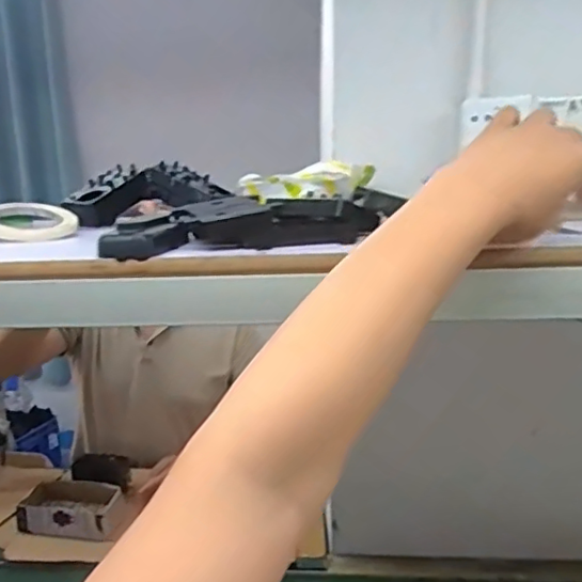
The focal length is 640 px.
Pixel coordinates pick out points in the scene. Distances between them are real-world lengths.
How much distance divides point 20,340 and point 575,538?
1.06 meters

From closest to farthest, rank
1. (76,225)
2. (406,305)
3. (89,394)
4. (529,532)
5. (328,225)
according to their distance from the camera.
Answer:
(406,305) < (328,225) < (76,225) < (529,532) < (89,394)

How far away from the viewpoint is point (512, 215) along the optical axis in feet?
1.43

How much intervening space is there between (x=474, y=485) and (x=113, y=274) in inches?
33.74

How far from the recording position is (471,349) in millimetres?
1139

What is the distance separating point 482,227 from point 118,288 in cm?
28.1

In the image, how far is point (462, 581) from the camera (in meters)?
0.99

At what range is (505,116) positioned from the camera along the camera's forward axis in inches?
20.65

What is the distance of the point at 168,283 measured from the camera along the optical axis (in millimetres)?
515

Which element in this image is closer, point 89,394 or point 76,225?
point 76,225

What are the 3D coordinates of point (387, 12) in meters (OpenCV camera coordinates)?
(0.132, -0.389, 0.977)

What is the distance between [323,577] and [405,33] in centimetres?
82.7

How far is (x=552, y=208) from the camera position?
465mm

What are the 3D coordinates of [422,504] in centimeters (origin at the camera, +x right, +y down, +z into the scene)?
(23.7, 38.8, 113.9)

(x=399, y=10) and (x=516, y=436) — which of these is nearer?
(x=399, y=10)

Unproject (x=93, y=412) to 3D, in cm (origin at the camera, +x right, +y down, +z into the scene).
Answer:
(-44.8, 27.6, 139.2)

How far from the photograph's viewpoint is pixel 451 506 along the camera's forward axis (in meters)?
1.13

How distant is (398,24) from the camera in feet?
3.19

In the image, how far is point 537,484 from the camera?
1.11m

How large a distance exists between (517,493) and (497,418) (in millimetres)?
136

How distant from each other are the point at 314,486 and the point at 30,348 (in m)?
1.07

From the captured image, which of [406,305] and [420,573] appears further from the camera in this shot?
[420,573]

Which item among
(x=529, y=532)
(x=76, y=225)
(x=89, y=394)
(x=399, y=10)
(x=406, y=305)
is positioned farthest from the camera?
(x=89, y=394)
